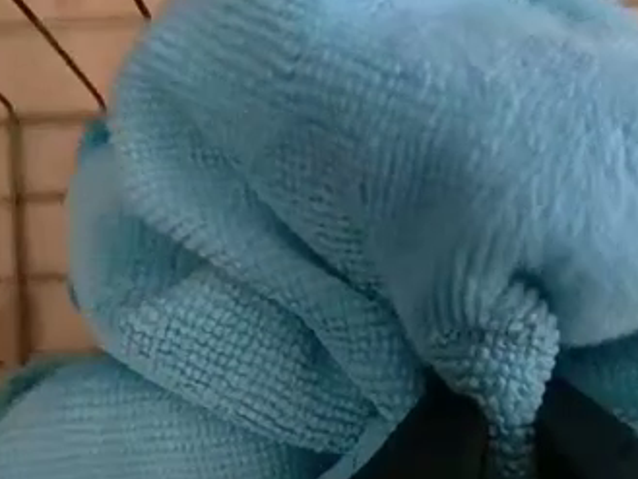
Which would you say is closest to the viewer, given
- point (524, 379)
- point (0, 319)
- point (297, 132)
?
point (524, 379)

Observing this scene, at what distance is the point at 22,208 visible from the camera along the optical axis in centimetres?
22.1

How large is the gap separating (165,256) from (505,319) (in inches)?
2.62

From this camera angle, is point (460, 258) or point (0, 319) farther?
point (0, 319)

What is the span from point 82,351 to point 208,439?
0.339ft

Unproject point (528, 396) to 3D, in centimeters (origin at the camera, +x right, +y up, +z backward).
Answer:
(2.8, -2.1, -8.1)

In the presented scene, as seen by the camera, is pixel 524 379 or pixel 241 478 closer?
pixel 524 379

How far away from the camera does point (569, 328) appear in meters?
0.09

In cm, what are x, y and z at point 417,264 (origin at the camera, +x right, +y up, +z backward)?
(1.5, -0.4, -9.4)

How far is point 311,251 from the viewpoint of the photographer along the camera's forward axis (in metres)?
0.11

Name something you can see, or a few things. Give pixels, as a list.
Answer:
- teal towel [588,179]

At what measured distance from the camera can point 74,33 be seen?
0.740 ft

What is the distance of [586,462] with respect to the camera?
6.2 centimetres

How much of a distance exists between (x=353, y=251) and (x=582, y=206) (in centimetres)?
3.7

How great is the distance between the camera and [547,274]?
3.32 inches

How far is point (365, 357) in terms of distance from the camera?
10.3 centimetres

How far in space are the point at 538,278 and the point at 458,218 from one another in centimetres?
1.4

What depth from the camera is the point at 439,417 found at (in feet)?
0.25
